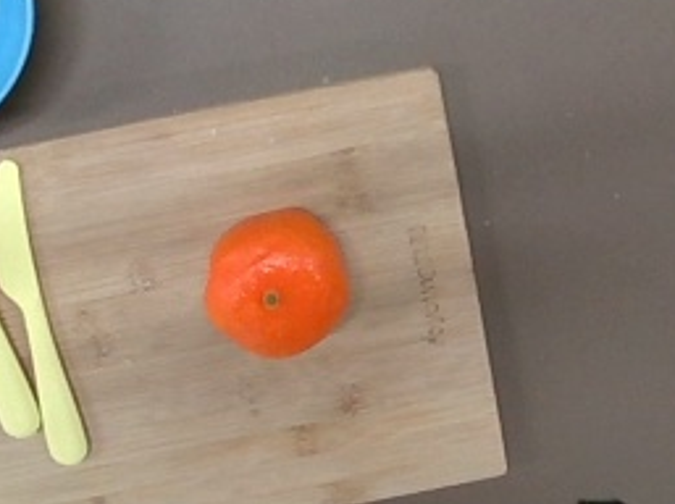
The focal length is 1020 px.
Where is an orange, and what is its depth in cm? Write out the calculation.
Pixel: (277, 287)
Endpoints: (277, 211), (277, 355)
Apparent size = 355 - 211 = 144 px
Physical size ≈ 7.2 cm
Depth = focal length * physical size / apparent size = 1020 * 7.2 / 144 = 51.0 cm
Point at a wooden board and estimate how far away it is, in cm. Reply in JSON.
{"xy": [214, 437], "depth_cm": 56.7}
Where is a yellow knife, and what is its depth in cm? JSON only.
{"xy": [9, 232], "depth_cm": 54.2}
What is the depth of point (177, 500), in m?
0.572
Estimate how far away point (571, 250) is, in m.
0.571
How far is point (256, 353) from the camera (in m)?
0.514
